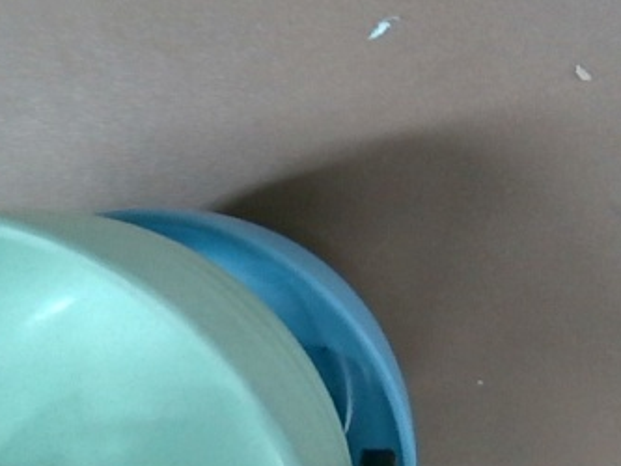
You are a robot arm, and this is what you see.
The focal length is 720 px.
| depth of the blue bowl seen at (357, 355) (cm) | 18 |
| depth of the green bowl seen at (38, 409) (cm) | 20 |
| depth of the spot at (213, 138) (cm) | 23 |
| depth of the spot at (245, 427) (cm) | 19 |
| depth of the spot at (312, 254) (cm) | 22 |
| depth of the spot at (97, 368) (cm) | 20 |
